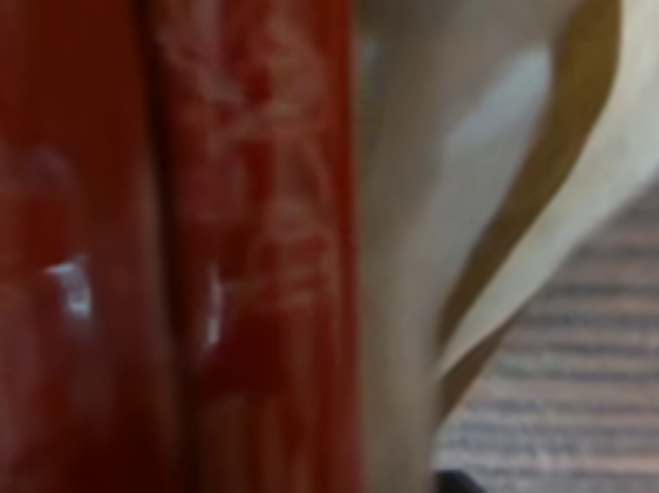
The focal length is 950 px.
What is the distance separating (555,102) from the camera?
93 mm

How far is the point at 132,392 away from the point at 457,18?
0.153ft

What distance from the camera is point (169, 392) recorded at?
2.49 inches

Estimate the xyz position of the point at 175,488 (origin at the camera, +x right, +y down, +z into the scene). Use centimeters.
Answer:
(-1.1, 1.7, 6.6)

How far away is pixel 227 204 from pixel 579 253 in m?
0.060

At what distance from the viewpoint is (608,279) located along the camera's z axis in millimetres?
111

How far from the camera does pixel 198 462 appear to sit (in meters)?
0.065

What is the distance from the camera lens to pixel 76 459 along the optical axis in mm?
64

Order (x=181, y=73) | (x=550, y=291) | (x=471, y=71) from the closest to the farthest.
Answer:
(x=181, y=73), (x=471, y=71), (x=550, y=291)

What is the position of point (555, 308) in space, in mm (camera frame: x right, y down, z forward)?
(25, 7, 111)

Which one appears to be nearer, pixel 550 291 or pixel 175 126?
pixel 175 126

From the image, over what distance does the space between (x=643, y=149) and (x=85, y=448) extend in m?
0.067

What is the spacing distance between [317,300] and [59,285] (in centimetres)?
1.7

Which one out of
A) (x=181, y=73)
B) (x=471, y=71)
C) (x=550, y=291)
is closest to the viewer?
(x=181, y=73)

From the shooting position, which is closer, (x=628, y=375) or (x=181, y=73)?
(x=181, y=73)

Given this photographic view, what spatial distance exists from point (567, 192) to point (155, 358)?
0.054 metres

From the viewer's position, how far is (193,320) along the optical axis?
0.062 metres

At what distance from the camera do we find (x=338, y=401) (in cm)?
6.6

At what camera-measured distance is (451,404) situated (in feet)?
0.370

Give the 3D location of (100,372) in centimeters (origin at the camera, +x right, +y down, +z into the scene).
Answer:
(-1.5, 0.8, 6.2)

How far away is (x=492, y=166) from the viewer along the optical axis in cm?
9.4

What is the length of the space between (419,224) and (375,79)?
0.015 meters
